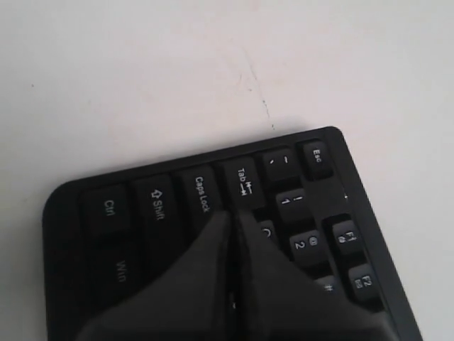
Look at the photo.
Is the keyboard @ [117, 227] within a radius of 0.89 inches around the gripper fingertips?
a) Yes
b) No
b
